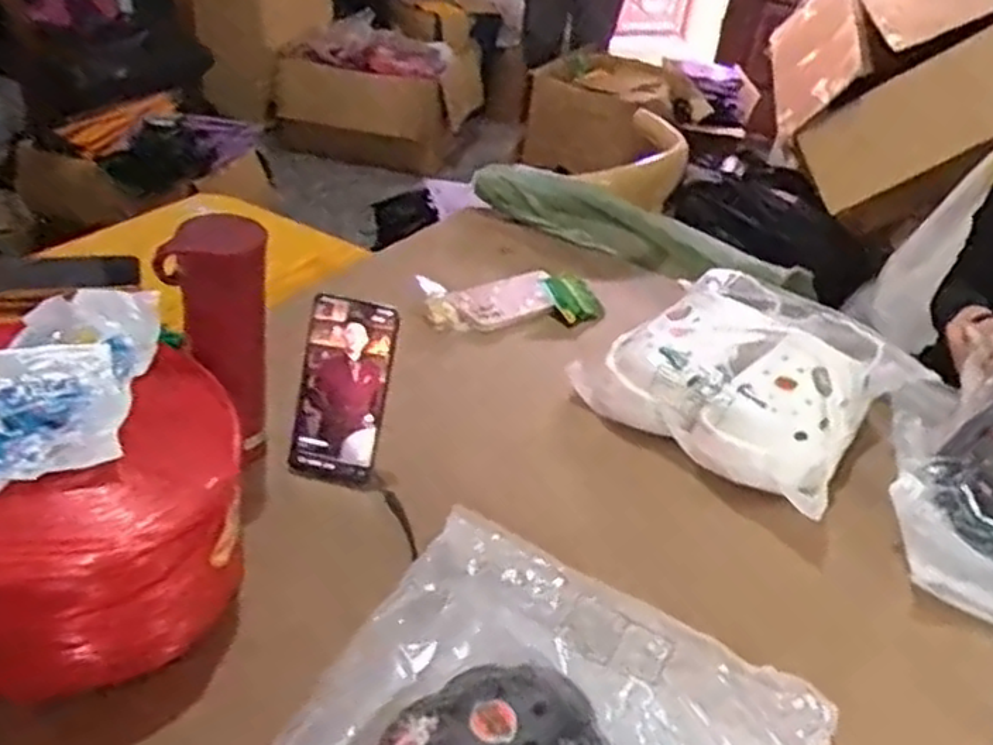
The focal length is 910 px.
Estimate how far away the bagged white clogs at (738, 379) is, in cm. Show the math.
Edge pixels: (567, 367), (954, 402)
Real span ≈ 40.3 cm
Span in the image = √((954 − 567)² + (402 − 367)²) = 389 px
Distance = focal length × real span ÷ span in the image = 910 × 40.3 ÷ 389 = 94.3 cm
